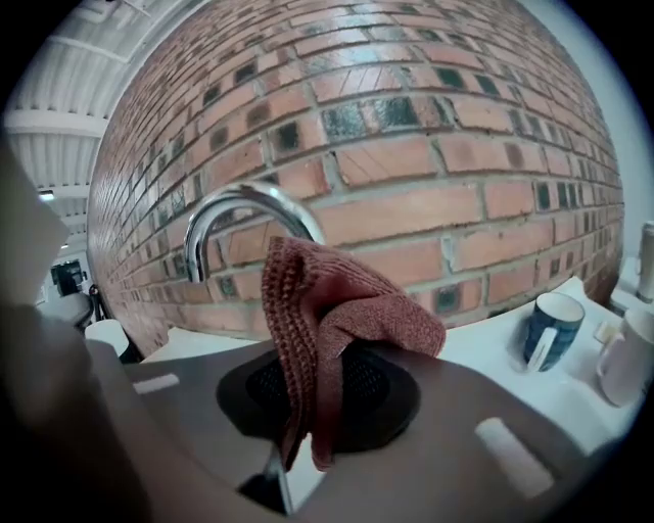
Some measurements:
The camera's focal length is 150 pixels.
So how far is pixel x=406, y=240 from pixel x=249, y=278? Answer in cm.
22.1 centimetres.
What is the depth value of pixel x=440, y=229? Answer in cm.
15.5 centimetres.
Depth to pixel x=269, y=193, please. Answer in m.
0.099 metres.
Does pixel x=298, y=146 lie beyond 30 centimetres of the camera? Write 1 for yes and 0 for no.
0
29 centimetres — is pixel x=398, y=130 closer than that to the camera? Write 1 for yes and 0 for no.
1
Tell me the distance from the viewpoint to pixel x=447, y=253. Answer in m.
0.160 metres.
